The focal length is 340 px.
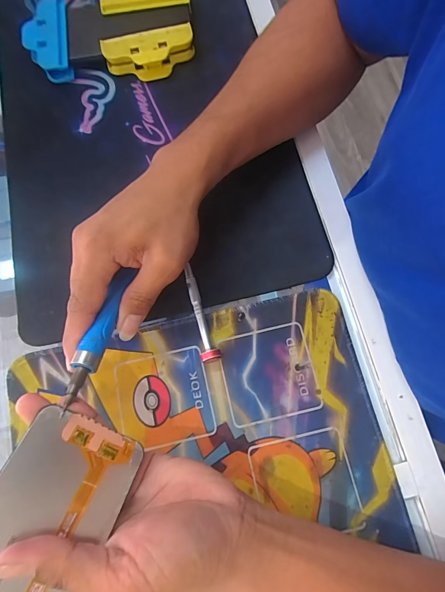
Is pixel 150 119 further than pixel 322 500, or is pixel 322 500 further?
pixel 150 119

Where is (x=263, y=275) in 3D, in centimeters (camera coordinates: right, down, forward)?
(3.8, -1.9, 31.8)

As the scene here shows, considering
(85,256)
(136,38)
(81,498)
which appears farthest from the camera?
(136,38)

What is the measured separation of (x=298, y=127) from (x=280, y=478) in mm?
313

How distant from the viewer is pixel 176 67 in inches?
15.03

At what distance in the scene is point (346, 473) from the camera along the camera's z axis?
0.907ft

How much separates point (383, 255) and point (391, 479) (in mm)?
176

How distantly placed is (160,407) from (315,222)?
0.726ft

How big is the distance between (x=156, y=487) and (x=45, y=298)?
0.647ft

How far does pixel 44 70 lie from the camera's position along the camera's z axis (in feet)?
1.22

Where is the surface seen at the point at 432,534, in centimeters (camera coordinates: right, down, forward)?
(16.1, 18.4, 26.8)

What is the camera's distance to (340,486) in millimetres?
274

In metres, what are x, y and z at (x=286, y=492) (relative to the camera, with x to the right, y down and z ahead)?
(0.051, 0.155, 0.275)

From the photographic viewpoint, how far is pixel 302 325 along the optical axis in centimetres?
30.6

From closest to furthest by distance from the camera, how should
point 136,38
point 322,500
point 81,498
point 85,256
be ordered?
point 81,498 → point 85,256 → point 322,500 → point 136,38

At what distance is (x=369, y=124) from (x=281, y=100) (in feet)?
4.67

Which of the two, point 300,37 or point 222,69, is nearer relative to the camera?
point 300,37

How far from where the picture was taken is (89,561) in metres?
0.18

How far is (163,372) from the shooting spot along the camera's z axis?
301 mm

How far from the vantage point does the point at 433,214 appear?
0.641 feet

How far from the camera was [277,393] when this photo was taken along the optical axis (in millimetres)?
293

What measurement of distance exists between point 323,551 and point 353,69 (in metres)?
0.40

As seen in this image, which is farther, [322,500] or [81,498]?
[322,500]
